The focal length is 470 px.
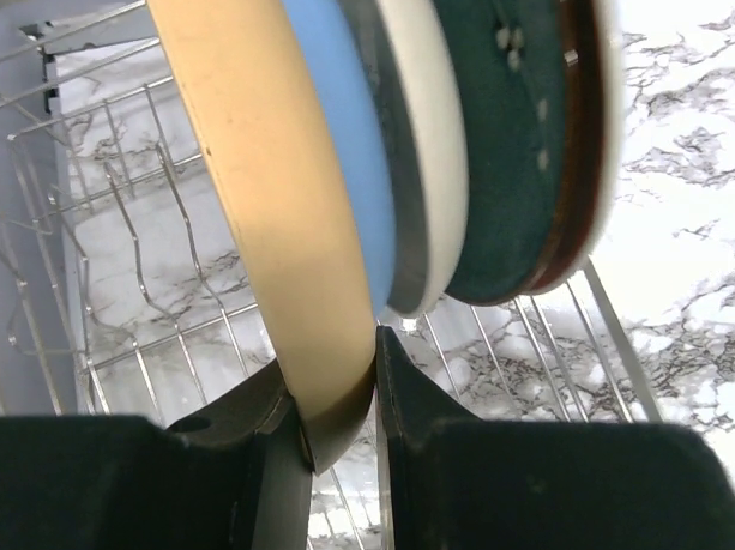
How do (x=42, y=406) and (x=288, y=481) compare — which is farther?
(x=42, y=406)

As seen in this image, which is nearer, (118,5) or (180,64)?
(180,64)

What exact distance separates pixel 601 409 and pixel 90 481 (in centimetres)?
34.3

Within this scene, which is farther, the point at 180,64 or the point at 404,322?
the point at 404,322

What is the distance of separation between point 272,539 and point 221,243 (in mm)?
285

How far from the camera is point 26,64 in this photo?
0.36 meters

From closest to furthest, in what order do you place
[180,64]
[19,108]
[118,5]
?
[180,64], [19,108], [118,5]

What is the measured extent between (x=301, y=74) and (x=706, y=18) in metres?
0.40

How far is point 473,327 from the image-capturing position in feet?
1.06

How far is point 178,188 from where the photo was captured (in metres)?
0.34

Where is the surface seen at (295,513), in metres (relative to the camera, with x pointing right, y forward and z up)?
(-0.012, 0.080, -0.041)

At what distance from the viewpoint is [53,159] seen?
34.6cm

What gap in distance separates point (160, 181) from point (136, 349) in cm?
12.2

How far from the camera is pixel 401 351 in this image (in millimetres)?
119

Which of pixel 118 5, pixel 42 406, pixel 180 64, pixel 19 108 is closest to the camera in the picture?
pixel 180 64

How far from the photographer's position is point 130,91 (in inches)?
13.69

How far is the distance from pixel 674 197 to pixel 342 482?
30.5cm

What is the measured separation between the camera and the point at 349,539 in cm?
31.2

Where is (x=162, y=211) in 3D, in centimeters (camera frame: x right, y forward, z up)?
(-14.9, 33.9, 4.6)

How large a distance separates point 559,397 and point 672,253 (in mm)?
128

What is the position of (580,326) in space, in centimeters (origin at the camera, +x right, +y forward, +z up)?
(14.7, 32.1, -3.5)

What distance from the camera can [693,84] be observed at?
0.34 m

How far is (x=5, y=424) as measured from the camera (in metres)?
0.03
